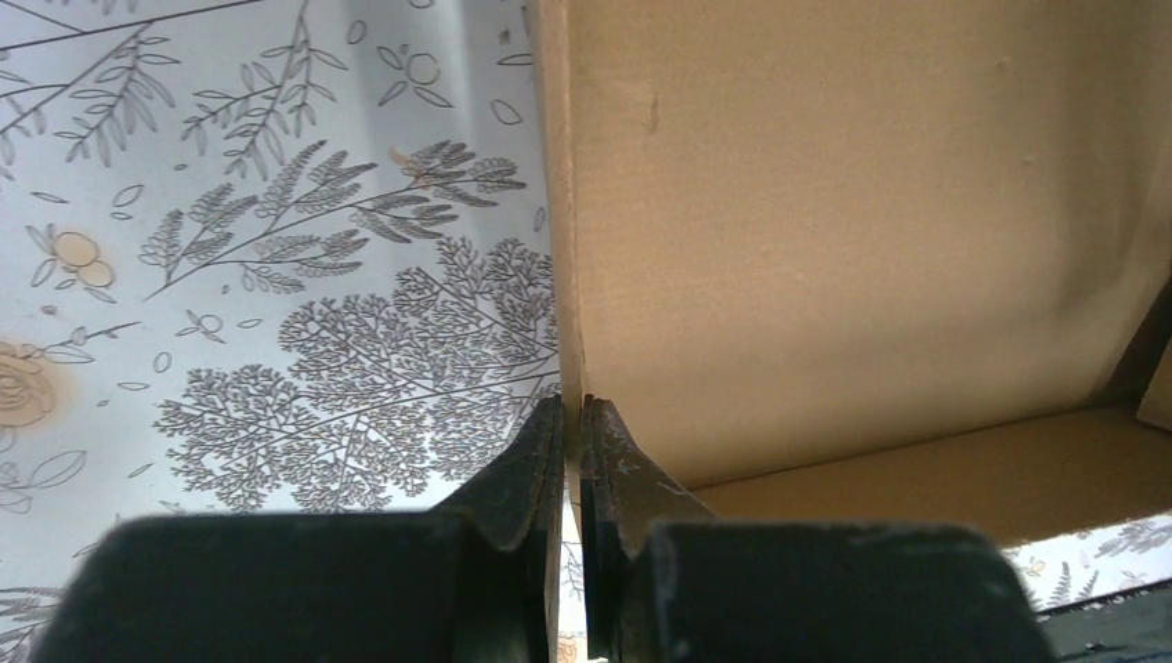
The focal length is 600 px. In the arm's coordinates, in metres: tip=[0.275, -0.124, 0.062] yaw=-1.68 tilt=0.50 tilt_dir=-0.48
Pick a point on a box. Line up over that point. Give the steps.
Box: pixel (860, 178)
Spot straight below the gripper: (551, 332)
Offset right in the picture: about 0.100 m
Offset up in the picture: about 0.048 m
Picture right, in the arm's axes = (cos(yaw), sin(yaw)) = (cos(-1.68), sin(-1.68)) = (-0.109, -0.994)
Picture up, in the arm's axes = (-sin(yaw), cos(yaw)) = (0.994, -0.109)
Move = offset right * picture right + offset up * picture up = 0.100 * (-0.109, -0.994) + 0.048 * (0.994, -0.109) = (0.037, -0.105) m
Target = tip + move = (0.275, -0.124) + (0.037, -0.105) = (0.312, -0.229) m
Length of the move = sqrt(0.037^2 + (-0.105)^2) = 0.111 m
Lined up to begin with (within 0.02 m)? 0.111 >= 0.02, so no
